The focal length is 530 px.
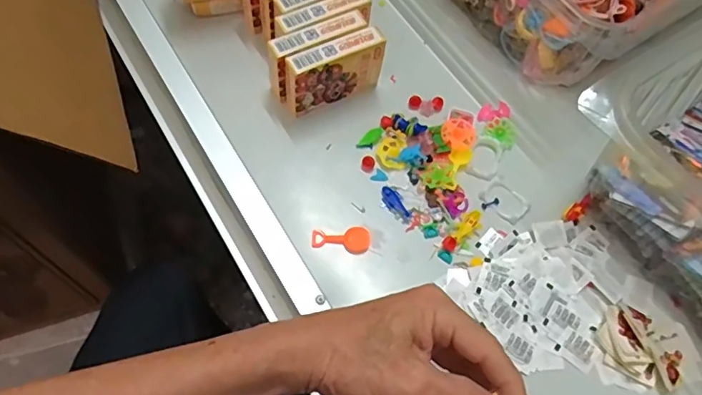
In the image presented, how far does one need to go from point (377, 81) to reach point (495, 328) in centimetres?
26.2

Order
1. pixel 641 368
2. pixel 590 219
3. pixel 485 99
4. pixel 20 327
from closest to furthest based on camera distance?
pixel 641 368 → pixel 590 219 → pixel 485 99 → pixel 20 327

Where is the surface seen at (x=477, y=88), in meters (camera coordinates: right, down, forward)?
(0.130, -0.112, 0.551)

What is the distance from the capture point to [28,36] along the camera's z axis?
0.53 meters

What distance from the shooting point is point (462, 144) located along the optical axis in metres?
0.51

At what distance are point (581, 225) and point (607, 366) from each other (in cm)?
12.3

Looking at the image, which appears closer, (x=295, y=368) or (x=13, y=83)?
(x=295, y=368)

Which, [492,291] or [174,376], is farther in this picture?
[492,291]

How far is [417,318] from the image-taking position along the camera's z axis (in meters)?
0.31

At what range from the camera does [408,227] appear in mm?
473

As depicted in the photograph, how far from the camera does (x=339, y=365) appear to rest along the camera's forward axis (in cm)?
30.2

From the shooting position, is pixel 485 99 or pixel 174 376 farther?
pixel 485 99

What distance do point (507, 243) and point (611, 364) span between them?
12.5 centimetres

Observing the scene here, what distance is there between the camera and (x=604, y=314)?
1.458 feet

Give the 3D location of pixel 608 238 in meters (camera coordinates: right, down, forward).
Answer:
(0.232, 0.037, 0.482)

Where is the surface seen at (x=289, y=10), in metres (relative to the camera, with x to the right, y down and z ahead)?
(-0.057, -0.172, 0.492)

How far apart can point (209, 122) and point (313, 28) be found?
0.482 feet

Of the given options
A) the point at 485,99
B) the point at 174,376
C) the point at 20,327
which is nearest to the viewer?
the point at 174,376

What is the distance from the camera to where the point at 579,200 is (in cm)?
48.5

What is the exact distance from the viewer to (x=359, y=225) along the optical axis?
46.7 cm

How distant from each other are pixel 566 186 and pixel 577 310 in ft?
0.38

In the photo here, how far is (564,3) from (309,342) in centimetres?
36.3

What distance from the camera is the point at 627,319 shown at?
0.44 metres
